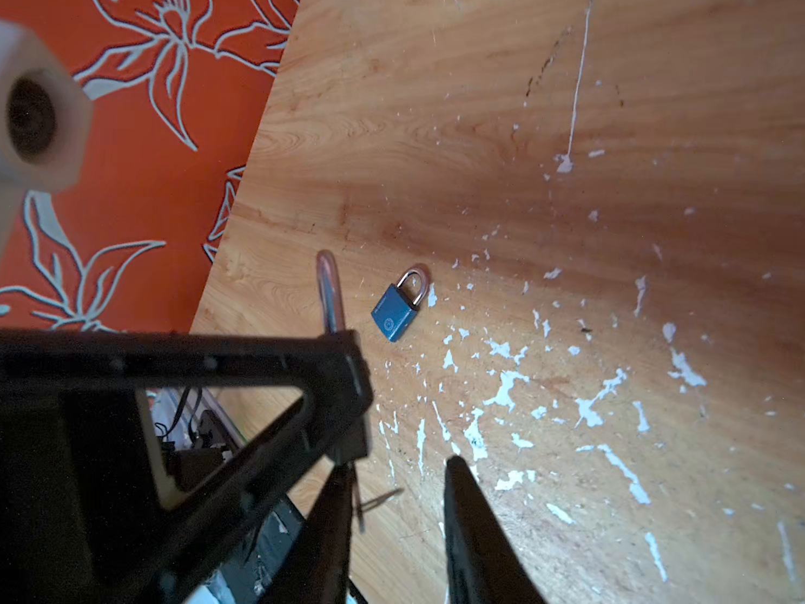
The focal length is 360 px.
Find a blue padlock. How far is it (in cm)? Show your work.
Pixel: (395, 312)
Edge pixels: (381, 331), (423, 270)
Apparent size = sqrt((423 - 381)**2 + (331 - 270)**2) = 74 px
Actual size ~ 6.3 cm
Distance from the camera = focal length * actual size / apparent size = 360 * 6.3 / 74 = 30.6 cm
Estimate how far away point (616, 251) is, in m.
0.23
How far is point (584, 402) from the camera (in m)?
0.22
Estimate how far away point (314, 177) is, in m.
0.49
